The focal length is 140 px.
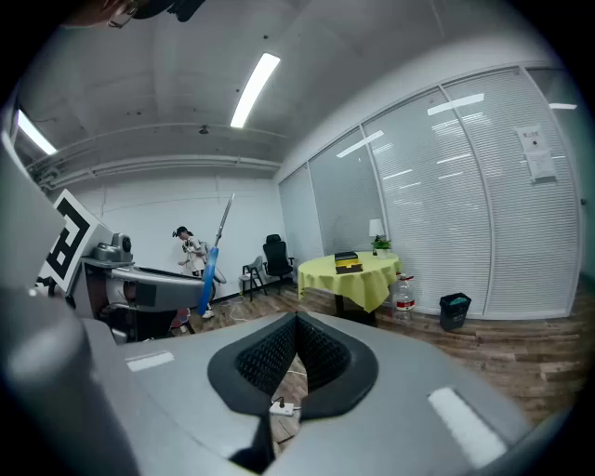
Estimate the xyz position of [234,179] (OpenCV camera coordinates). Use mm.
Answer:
(-1411, -1349, 2880)

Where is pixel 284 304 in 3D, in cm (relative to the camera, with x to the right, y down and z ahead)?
(-20.0, 104.4, 214.2)

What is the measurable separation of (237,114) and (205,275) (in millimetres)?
2398

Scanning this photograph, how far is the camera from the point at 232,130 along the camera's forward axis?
88.83 inches

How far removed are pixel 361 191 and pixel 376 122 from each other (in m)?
0.934

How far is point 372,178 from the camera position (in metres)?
1.538

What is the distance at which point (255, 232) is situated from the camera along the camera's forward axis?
3041mm

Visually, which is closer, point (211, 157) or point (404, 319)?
point (404, 319)

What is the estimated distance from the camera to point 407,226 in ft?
4.258

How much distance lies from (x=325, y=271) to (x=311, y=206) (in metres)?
1.560

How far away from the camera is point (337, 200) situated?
200.5 cm

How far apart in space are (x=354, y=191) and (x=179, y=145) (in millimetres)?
3405

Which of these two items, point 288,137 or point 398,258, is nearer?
point 398,258

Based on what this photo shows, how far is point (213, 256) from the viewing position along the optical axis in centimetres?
16.4

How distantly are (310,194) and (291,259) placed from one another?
139.1 cm

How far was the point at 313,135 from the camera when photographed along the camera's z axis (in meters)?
2.130

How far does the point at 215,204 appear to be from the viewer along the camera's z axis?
2638mm

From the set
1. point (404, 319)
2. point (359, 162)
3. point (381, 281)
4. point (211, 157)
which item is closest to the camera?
point (381, 281)

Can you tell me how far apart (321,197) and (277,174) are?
1558 millimetres

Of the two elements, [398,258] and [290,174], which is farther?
[290,174]

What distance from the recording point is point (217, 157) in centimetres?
221.3

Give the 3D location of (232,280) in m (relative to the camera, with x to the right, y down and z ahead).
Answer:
(-1.338, 0.844, 2.712)

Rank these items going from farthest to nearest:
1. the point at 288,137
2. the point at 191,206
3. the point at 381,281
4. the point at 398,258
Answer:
the point at 288,137 → the point at 191,206 → the point at 398,258 → the point at 381,281
